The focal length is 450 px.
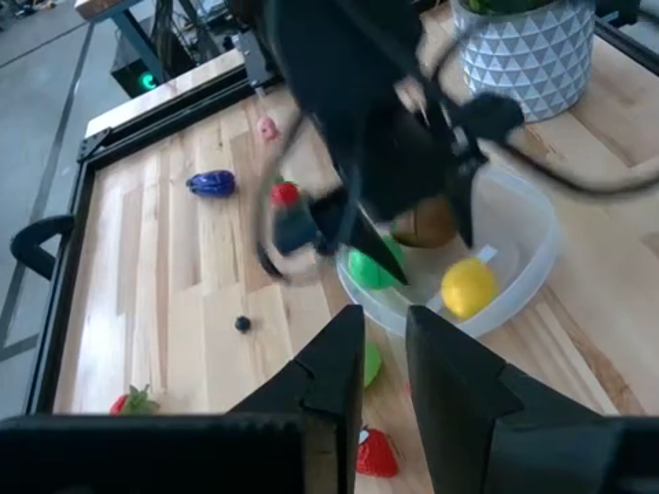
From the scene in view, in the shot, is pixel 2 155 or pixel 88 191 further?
pixel 2 155

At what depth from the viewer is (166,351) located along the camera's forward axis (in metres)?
0.467

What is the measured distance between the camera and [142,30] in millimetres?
1595

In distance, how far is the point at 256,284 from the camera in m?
0.477

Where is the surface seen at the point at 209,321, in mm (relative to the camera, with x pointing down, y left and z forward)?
(78, 125, 470)

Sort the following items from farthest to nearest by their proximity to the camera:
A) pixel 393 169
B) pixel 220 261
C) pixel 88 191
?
pixel 88 191 → pixel 220 261 → pixel 393 169

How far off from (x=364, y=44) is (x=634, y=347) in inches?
11.02

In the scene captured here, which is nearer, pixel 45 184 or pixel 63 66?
pixel 45 184

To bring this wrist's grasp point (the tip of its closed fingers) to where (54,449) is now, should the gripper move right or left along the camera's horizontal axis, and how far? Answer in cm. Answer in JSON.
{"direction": "left", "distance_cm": 3.8}

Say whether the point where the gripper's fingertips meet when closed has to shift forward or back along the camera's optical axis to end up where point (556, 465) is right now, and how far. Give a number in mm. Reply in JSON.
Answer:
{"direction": "back", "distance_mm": 65}

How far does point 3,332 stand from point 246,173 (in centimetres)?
200.6

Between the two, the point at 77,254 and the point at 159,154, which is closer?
the point at 77,254

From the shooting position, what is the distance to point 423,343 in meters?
0.087

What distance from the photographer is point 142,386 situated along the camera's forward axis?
1.485ft

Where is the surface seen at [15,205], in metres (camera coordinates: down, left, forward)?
(-0.245, 1.840, 2.685)

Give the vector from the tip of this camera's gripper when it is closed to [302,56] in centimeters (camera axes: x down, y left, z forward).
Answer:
(-12.5, 3.0, 13.7)

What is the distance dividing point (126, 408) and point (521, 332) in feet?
1.160

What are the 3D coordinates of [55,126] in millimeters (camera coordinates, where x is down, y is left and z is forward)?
(-823, 1875, 3129)

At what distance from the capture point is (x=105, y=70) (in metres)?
3.430

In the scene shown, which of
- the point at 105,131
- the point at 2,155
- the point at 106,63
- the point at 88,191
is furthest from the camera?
the point at 106,63

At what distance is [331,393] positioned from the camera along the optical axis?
0.209ft

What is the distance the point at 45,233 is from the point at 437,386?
68.9 cm

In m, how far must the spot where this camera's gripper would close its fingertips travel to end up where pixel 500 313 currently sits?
0.251

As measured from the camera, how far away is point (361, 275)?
0.376 m

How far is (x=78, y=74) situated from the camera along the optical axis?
139.62 inches

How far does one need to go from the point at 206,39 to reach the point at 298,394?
2609 mm

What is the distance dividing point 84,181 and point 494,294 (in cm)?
65.2
